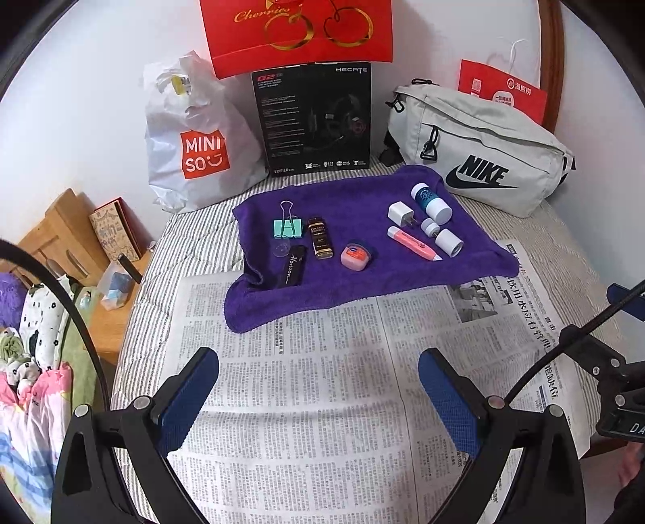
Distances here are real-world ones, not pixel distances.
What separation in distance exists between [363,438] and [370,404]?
0.116 feet

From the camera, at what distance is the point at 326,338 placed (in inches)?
10.49

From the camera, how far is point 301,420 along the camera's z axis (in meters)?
0.208

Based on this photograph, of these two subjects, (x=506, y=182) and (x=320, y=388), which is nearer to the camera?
(x=320, y=388)

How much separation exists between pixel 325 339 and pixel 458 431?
0.674ft

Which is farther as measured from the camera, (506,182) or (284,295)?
(506,182)

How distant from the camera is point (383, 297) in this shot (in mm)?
291

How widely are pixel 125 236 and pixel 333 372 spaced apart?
0.745 meters

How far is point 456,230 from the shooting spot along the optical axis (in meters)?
0.341

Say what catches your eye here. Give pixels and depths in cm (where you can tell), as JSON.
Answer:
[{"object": "red gift bag", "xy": [296, 32]}, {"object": "wooden bedside stand", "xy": [113, 328], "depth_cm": 49.3}, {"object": "pink highlighter", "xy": [413, 242], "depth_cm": 32.0}, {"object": "blue-labelled bottle", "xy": [430, 202], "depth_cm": 34.4}, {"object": "purple towel", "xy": [355, 277], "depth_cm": 26.8}, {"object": "black headset box", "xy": [315, 120], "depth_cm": 39.2}]

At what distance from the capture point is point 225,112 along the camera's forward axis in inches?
11.89

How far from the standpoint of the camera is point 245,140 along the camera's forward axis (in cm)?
38.1

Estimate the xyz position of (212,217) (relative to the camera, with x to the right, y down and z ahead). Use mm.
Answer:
(-202, -119, 428)

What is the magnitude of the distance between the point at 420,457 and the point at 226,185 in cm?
49.9

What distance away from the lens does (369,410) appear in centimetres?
20.9

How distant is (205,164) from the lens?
0.356m

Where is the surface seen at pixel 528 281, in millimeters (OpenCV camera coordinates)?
(315, 3, 273)

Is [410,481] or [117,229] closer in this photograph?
[410,481]
